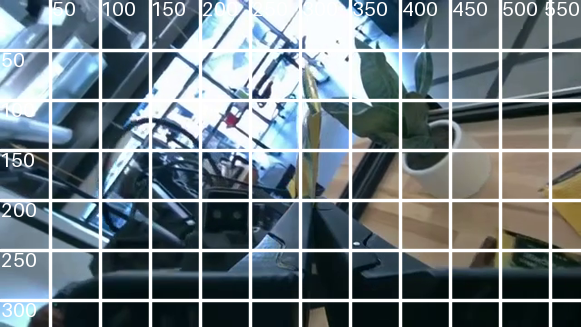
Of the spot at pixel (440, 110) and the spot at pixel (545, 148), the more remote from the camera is the spot at pixel (440, 110).
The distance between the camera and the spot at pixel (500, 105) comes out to 42.8 centimetres.
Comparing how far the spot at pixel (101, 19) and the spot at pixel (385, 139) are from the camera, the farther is the spot at pixel (101, 19).
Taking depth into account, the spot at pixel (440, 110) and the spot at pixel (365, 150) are 20.0 centimetres apart.
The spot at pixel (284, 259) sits 6.3 centimetres from the camera.
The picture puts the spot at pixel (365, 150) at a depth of 70.0 centimetres.
